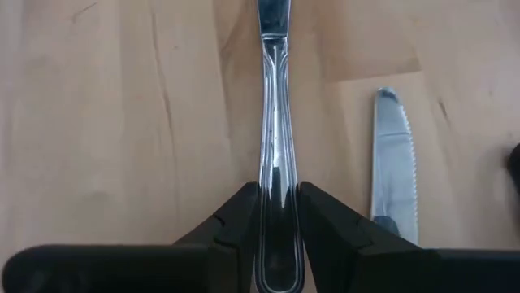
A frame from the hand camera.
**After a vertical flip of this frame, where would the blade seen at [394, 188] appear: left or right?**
right

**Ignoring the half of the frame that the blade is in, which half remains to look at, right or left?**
left

